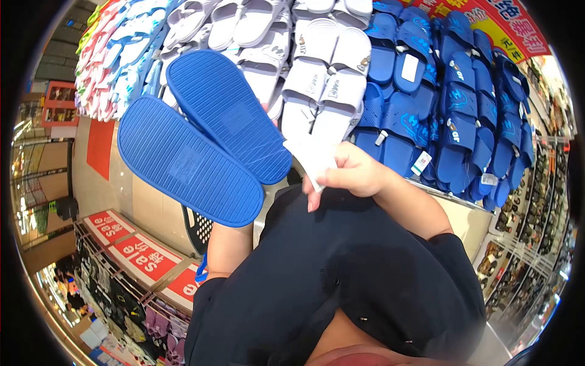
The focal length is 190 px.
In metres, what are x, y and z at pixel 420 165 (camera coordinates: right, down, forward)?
(0.420, -0.058, 0.538)

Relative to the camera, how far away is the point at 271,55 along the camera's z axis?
1.233 ft

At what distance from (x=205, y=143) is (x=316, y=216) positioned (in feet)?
0.671

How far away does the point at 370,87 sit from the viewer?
475 millimetres

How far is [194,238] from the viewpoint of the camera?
878 mm

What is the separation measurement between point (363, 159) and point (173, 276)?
5.417 feet

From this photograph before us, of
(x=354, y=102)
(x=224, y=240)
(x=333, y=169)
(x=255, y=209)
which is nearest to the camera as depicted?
(x=333, y=169)

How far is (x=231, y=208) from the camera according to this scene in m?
0.230

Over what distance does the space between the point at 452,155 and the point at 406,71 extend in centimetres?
29.1

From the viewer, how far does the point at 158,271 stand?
3.668 ft

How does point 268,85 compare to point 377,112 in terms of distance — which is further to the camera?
point 377,112

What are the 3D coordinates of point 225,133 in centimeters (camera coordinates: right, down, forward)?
(-9.8, -6.7, 23.6)

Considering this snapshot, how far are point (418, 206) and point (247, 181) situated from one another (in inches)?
10.59

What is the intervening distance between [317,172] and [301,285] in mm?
135

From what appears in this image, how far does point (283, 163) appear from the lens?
11.36 inches

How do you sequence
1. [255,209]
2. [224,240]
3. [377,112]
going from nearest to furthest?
[255,209]
[224,240]
[377,112]

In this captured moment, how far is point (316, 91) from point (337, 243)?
35.3 cm

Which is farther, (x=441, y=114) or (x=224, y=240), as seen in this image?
(x=441, y=114)

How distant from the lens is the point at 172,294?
101.6cm

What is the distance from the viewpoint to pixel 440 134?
0.466 metres

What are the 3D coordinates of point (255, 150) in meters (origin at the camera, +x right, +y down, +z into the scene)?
(-0.060, -0.046, 0.264)

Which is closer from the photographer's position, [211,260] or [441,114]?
[211,260]

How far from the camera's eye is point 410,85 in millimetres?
420
